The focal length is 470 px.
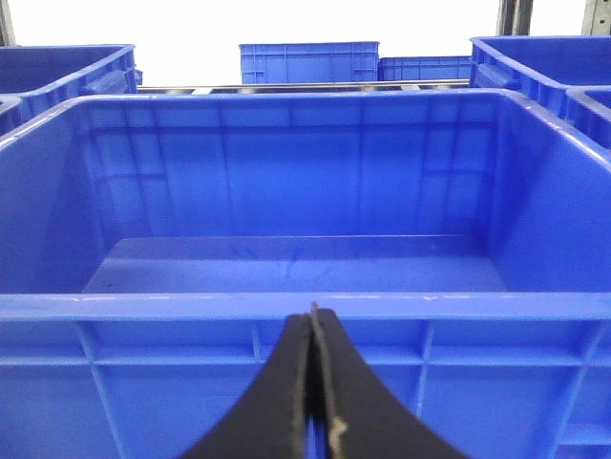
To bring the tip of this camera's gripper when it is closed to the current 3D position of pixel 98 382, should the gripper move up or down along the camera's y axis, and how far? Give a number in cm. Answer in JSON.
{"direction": "down", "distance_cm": 3.8}

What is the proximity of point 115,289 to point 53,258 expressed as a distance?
0.223 feet

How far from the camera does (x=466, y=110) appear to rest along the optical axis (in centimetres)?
45.7

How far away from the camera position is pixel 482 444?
0.227 meters

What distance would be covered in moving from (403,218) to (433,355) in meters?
0.330

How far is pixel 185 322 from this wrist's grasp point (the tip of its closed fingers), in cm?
8.8

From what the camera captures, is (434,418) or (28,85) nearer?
(434,418)

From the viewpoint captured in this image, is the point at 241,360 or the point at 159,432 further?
the point at 159,432

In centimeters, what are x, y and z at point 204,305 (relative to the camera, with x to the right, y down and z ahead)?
(-3.8, 3.4, 18.3)

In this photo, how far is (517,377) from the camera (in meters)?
0.204

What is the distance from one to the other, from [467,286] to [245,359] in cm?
30.8

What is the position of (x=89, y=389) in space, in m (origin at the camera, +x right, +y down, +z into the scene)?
(-0.094, 0.076, 0.210)

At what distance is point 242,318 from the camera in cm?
18.1

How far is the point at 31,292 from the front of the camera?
371mm

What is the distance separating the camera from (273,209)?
0.510 meters

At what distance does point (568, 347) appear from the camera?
19.5 cm

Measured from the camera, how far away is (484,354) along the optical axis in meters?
0.194

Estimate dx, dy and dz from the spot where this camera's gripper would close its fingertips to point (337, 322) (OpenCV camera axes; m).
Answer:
(0.005, -0.009, -0.011)

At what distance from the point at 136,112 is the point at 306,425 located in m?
0.436

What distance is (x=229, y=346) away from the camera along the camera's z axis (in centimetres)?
19.7

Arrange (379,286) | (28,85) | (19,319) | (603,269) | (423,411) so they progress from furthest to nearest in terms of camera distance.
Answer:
(28,85), (379,286), (603,269), (423,411), (19,319)

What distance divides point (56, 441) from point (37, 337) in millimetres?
68

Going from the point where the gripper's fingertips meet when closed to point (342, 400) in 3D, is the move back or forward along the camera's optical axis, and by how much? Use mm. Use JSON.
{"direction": "back", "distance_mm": 41}

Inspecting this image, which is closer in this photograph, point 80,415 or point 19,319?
point 19,319

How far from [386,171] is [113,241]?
0.993 ft

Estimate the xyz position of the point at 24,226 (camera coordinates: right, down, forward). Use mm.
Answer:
(-214, 6, 364)

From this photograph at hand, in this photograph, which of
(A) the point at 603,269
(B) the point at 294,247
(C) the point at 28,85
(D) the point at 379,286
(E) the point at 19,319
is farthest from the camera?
(C) the point at 28,85
